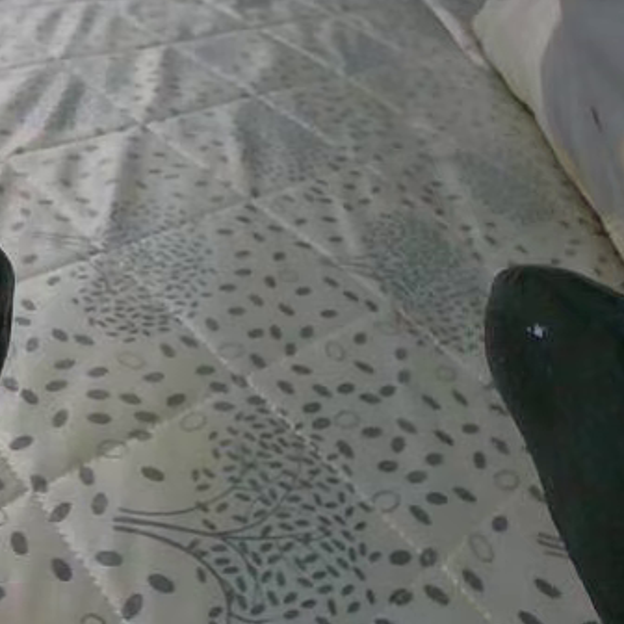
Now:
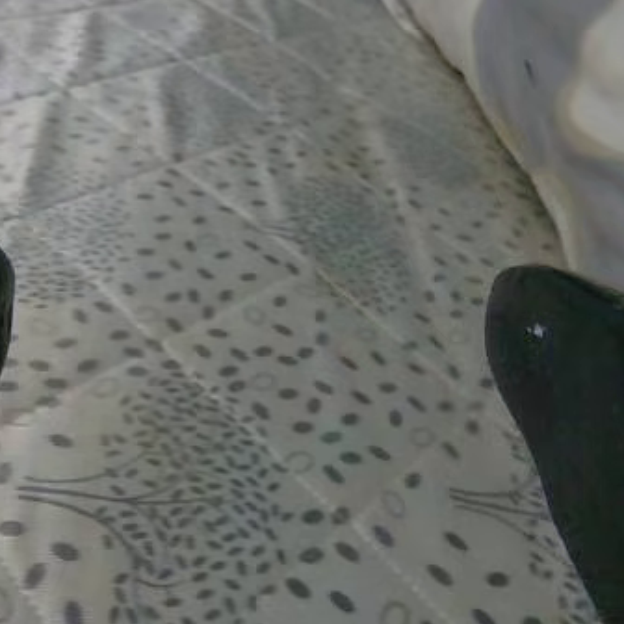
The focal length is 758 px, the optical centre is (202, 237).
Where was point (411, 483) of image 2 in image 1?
[498, 527]
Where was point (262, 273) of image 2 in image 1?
[342, 310]
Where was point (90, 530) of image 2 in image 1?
[183, 562]
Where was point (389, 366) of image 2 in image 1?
[471, 406]
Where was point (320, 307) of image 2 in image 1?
[400, 344]
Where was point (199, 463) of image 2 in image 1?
[287, 499]
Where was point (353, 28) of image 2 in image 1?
[422, 62]
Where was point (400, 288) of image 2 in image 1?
[479, 327]
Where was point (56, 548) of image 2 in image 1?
[152, 580]
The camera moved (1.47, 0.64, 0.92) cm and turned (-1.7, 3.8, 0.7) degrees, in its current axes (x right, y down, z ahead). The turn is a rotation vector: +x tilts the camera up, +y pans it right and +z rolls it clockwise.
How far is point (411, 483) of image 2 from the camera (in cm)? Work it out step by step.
In image 1: (498, 527)
Lens distortion: small
Corrected for the turn = (498, 527) rotated by (1.7, -3.8, -0.7) degrees = (442, 492)
Shift in x = 442 - 411 = 31 px
Pixels from centre = 442 - 202 = 240 px
Depth = (focal length · move right - pixels from centre · move ahead) / shift = (758 · 1.47 - 240 · 0.92) / 31 = (1114.26 - 220.8) / 31 = 893.46 / 31 = 28.8 cm
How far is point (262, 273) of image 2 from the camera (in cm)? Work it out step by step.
In image 1: (342, 310)
Lens distortion: small
Corrected for the turn = (342, 310) rotated by (1.7, -3.8, -0.7) degrees = (291, 285)
Shift in x = 291 - 262 = 29 px
Pixels from centre = 291 - 202 = 89 px
Depth = (focal length · move right - pixels from centre · move ahead) / shift = (758 · 1.47 - 89 · 0.92) / 29 = (1114.26 - 81.88) / 29 = 1032.38 / 29 = 35.6 cm
